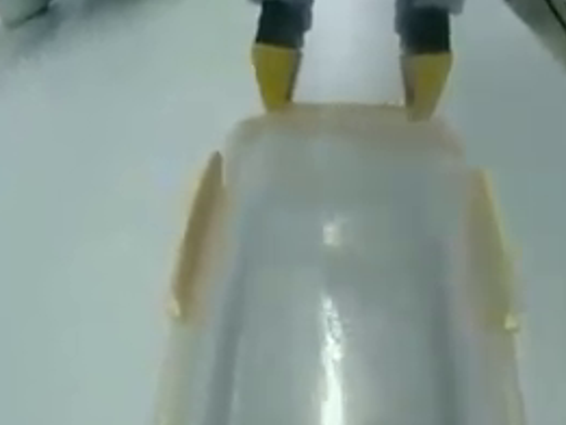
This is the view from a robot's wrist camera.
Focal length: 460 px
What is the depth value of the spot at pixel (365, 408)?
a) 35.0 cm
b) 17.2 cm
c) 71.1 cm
b
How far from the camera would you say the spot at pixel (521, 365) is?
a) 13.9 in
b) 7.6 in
b
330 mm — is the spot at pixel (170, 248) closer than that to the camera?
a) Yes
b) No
a
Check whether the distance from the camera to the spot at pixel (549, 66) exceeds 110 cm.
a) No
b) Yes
a
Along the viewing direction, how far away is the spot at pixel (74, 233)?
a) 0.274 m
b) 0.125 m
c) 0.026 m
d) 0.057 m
a
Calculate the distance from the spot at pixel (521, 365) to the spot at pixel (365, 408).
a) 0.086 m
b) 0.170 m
a
